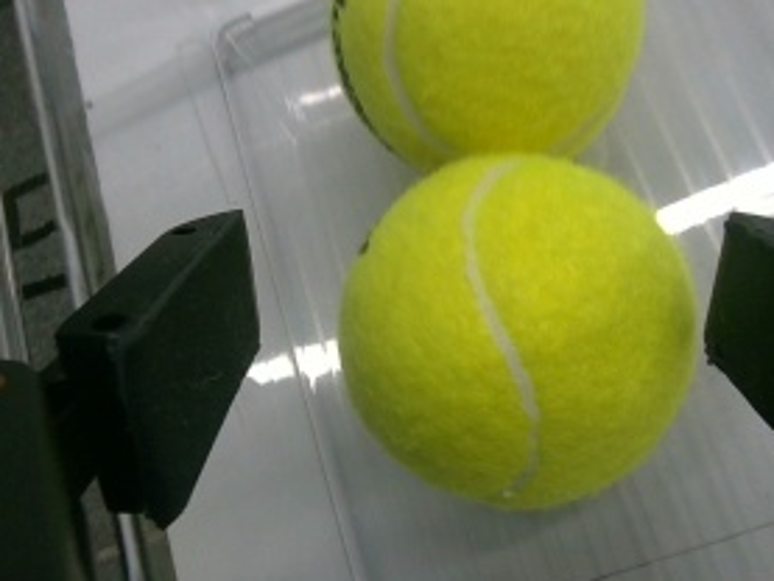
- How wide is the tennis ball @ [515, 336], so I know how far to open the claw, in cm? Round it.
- around 6cm
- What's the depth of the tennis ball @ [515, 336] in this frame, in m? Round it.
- around 0.09m
